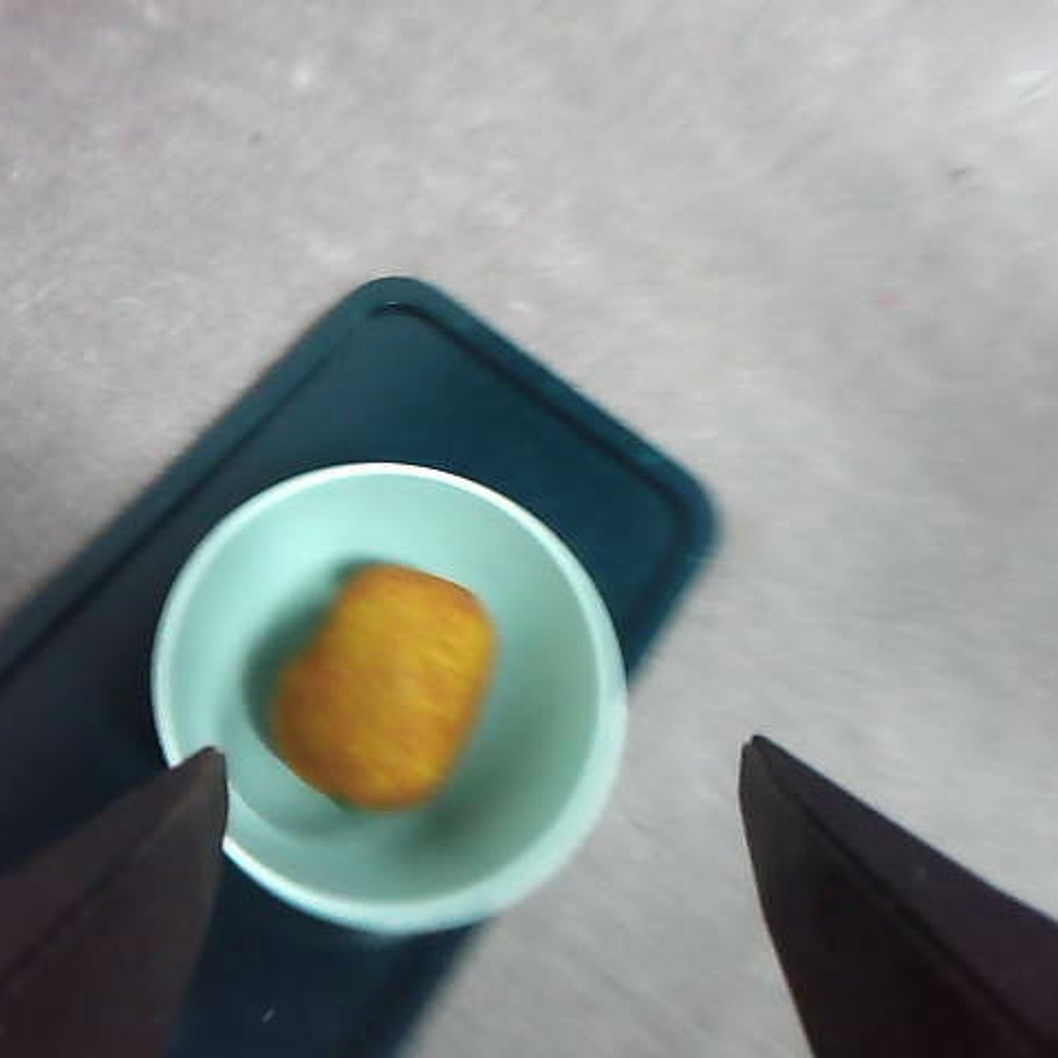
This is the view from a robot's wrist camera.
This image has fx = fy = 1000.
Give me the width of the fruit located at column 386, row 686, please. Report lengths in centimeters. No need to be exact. 5 cm
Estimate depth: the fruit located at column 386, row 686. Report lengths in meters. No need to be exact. 0.27 m
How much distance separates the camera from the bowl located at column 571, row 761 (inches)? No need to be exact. 11 in
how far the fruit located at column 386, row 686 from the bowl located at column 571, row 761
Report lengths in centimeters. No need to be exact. 5 cm
